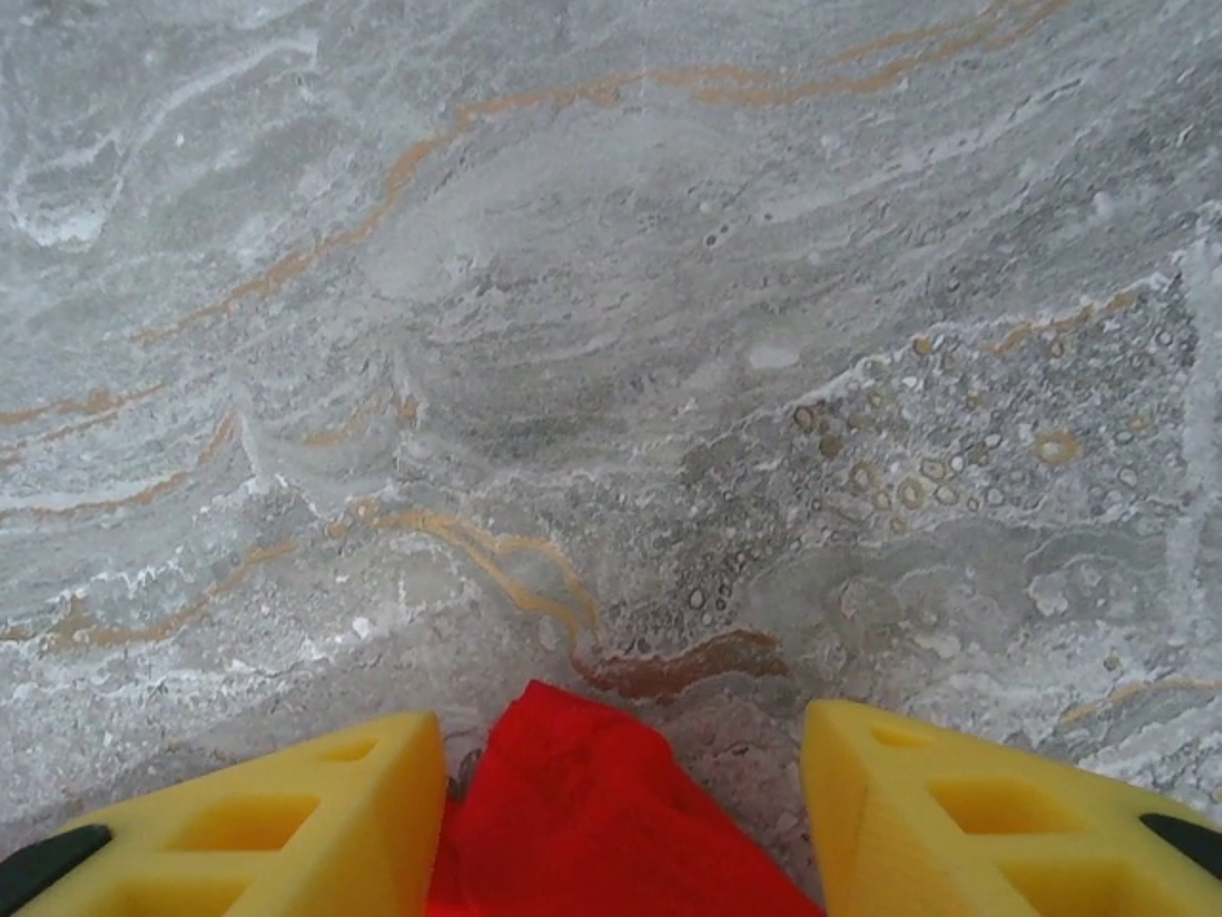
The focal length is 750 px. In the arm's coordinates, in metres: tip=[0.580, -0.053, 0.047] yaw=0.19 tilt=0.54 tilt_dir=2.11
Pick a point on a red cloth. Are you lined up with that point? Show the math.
Red cloth: at (579, 820)
Where the gripper would land: (652, 694)
Offset right in the picture ≈ -0.009 m
Offset up in the picture ≈ -0.016 m
Picture right, in the arm's axes = (cos(yaw), sin(yaw)) = (cos(0.19), sin(0.19)) = (0.982, 0.189)
Picture up, in the arm's axes = (-sin(yaw), cos(yaw)) = (-0.189, 0.982)
Move = offset right * picture right + offset up * picture up = -0.009 * (0.982, 0.189) + (-0.016) * (-0.189, 0.982) = (-0.006, -0.017) m
Target = tip + move = (0.580, -0.053) + (-0.006, -0.017) = (0.574, -0.070) m
Distance to move = sqrt((-0.006)^2 + (-0.017)^2) = 0.018 m
Lined up (within 0.02 m)? 0.018 < 0.02, so yes
